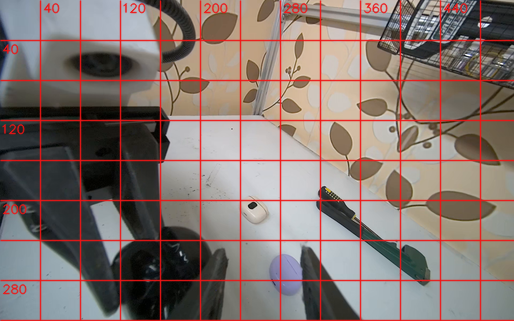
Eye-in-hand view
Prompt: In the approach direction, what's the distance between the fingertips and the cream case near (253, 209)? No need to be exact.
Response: 19 centimeters

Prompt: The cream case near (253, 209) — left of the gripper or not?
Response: Yes

